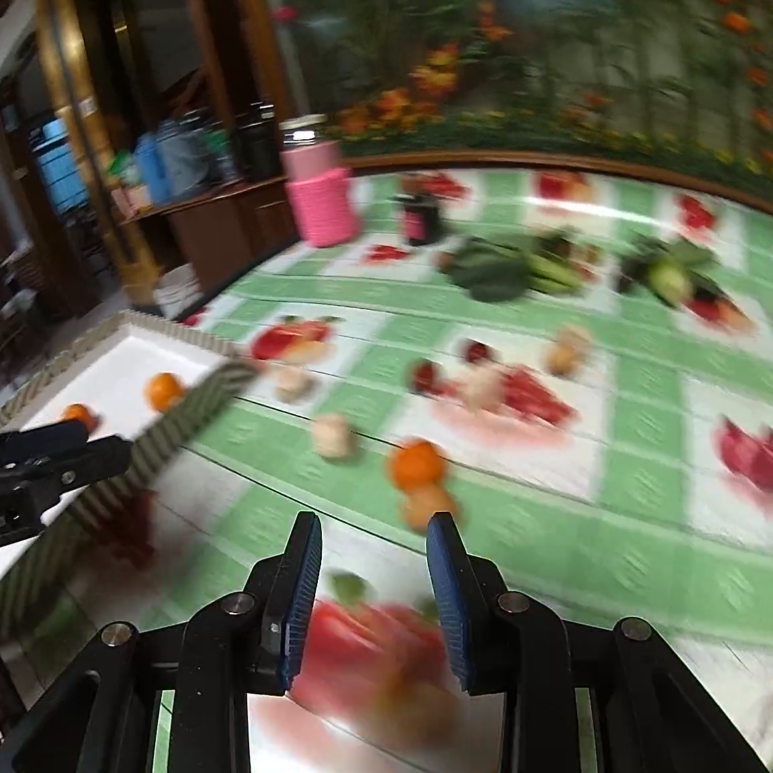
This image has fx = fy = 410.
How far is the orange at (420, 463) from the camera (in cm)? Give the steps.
True size ≈ 2.9 cm
Edges: (389, 473), (441, 457)
Size in the image = sqrt((441 - 389)^2 + (473 - 457)^2) = 54 px
Distance from the camera = focal length * true size / size in the image = 410 * 2.9 / 54 = 22.0 cm
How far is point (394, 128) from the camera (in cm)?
109.1
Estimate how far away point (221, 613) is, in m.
0.073
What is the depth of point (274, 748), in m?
0.135
